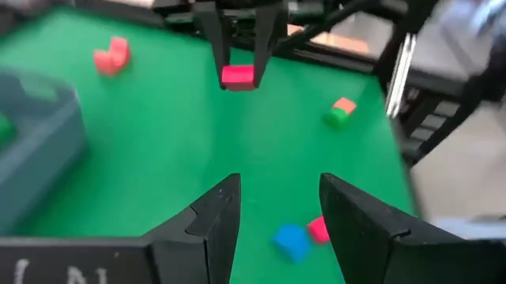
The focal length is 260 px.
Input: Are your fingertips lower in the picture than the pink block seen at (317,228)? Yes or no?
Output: No.
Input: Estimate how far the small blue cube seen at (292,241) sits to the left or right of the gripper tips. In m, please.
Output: I'd say 0.032 meters to the right.
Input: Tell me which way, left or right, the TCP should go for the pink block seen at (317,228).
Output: From what I can see, right.
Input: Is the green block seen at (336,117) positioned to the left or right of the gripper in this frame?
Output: For the green block seen at (336,117), it's right.
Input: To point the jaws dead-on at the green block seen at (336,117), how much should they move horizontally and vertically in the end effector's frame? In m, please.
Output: Go 0.126 meters to the right and 0.050 meters down.
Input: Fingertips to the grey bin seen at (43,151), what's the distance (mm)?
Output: Approximately 278 millimeters.
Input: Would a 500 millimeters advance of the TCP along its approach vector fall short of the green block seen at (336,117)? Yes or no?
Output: No
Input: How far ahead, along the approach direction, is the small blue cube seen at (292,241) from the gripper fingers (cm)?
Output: 13.8 centimeters ahead.
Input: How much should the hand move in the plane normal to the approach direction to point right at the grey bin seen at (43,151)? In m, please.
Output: The alignment correction needed for the grey bin seen at (43,151) in the gripper's own frame is 0.231 meters to the left and 0.041 meters down.
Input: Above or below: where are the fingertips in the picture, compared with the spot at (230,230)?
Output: The fingertips appear above the spot at (230,230) in the picture.
